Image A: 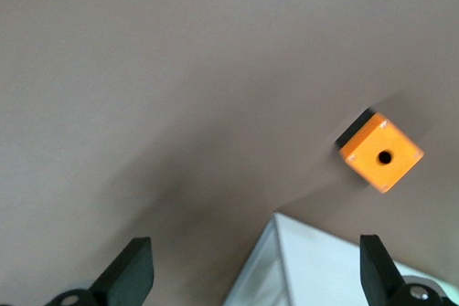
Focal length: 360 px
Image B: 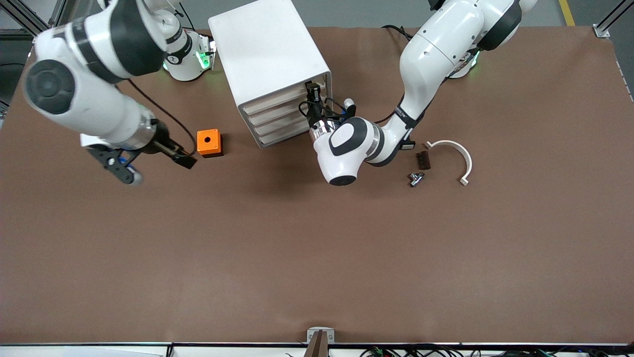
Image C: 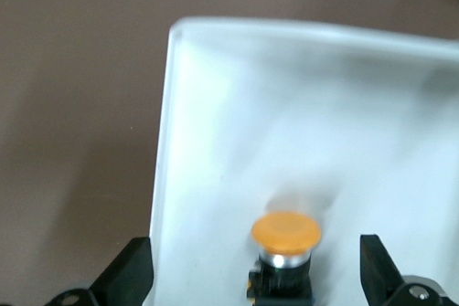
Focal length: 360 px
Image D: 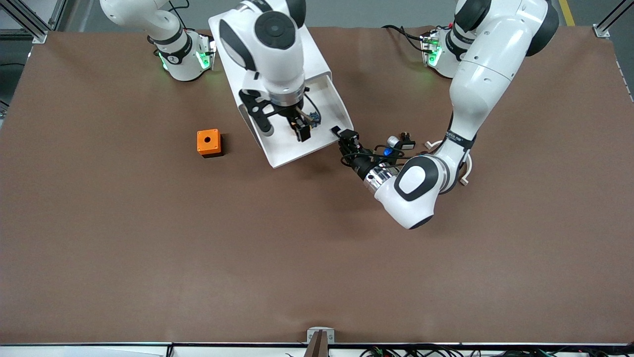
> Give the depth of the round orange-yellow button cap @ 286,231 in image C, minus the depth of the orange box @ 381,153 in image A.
-26 cm
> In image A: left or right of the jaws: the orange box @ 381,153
Right
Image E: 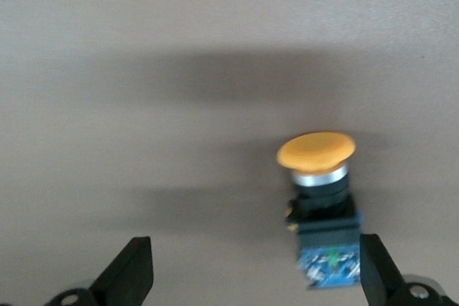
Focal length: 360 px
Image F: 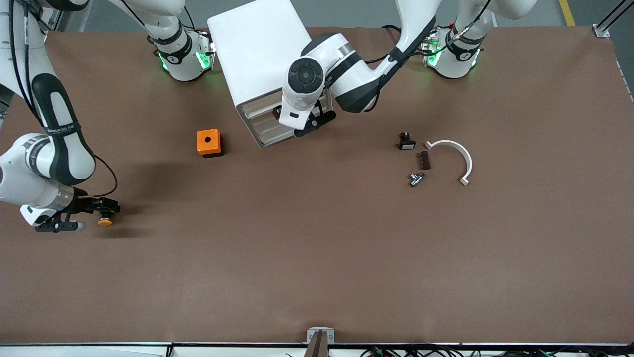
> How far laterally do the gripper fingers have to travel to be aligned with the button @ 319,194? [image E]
3 cm to the right
